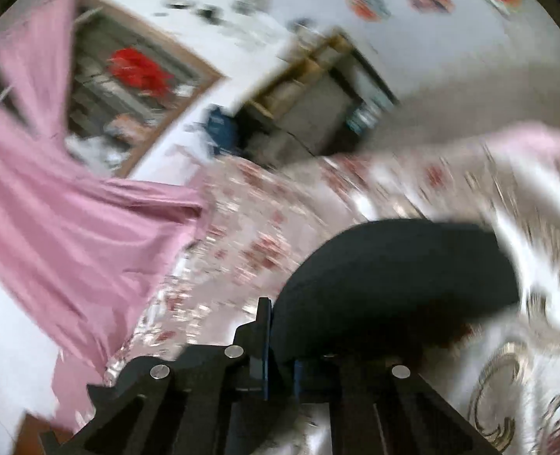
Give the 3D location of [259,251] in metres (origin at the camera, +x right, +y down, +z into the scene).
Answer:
(-0.046, 0.053, 0.540)

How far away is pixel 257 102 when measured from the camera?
0.950 metres

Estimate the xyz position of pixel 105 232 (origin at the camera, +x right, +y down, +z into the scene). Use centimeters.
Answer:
(-78.1, 0.7, 86.8)

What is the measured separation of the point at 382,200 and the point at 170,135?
1.202 meters

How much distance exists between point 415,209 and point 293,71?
3.804ft

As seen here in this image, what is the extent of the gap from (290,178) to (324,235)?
0.746 feet

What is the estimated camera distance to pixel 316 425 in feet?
0.516

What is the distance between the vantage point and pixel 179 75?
117.0 centimetres

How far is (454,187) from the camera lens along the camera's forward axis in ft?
0.738

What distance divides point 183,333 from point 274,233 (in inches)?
11.51

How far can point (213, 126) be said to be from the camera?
1.069 meters

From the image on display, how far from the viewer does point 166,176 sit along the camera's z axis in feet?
3.757

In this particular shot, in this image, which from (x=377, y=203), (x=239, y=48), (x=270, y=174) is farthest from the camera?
(x=239, y=48)

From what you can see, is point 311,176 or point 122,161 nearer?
point 311,176

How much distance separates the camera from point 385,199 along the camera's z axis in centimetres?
31.3

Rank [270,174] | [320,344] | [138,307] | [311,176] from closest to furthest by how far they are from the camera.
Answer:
[320,344]
[311,176]
[270,174]
[138,307]

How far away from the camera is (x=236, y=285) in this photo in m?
0.479

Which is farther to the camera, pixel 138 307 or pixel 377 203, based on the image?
pixel 138 307

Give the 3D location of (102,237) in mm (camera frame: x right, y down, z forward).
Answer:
(-790, 29, 856)

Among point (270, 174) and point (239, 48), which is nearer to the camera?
point (270, 174)

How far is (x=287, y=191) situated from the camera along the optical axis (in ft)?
1.950

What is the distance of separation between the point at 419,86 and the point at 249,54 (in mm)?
1249

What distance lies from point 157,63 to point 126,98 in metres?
0.303
